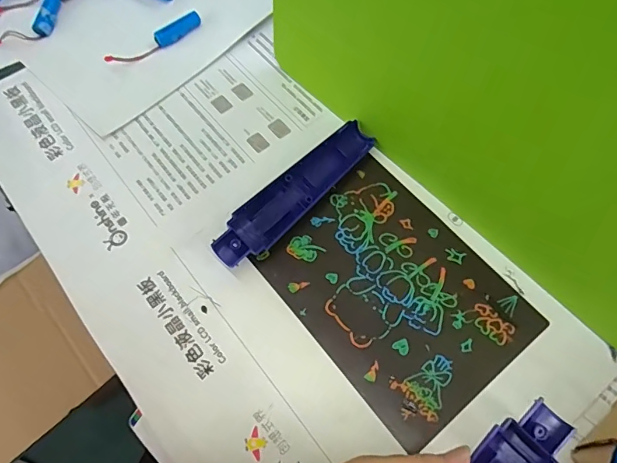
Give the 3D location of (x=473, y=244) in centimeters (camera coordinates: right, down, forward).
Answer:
(13.4, 1.1, 37.3)

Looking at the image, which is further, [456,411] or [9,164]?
[9,164]

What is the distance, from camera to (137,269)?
0.365m

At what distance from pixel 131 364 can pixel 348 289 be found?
17.2 cm

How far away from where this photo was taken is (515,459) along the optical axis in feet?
0.864

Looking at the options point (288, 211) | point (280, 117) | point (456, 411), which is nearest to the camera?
point (456, 411)

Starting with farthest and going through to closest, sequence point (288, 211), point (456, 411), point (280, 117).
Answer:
point (280, 117)
point (288, 211)
point (456, 411)

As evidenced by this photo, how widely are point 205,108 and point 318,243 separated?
0.174 meters

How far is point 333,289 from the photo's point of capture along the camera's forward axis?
1.180 ft

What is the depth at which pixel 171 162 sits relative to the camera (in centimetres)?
40.9

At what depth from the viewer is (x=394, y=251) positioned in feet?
1.216

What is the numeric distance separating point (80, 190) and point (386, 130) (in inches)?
10.90

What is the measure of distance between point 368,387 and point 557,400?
13.2 cm

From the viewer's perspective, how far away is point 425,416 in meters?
0.318

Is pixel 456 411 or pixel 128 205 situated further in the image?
pixel 128 205

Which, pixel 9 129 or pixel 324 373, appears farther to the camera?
pixel 9 129

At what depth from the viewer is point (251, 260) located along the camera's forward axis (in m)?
0.362

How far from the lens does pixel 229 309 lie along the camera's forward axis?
35.1 centimetres

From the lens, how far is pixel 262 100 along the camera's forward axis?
43.8 centimetres

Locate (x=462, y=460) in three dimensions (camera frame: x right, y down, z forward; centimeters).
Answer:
(8.6, 12.8, 25.4)

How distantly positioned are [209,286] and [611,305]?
0.352 meters

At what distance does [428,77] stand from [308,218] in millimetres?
166

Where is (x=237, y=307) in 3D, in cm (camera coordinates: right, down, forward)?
(-5.5, 5.8, 35.0)
